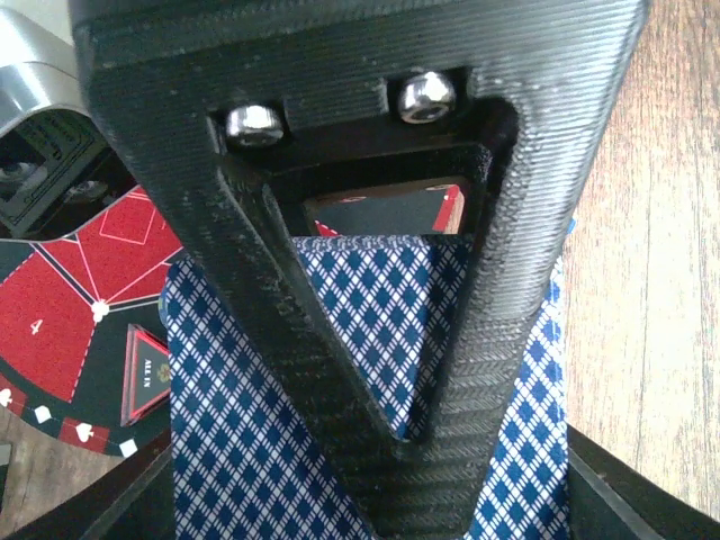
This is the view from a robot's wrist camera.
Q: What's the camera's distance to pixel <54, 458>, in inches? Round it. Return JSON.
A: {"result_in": 13}
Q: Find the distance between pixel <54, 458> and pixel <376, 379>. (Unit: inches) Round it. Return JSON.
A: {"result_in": 14}
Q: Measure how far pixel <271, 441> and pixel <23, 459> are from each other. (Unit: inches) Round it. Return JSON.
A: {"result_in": 14}
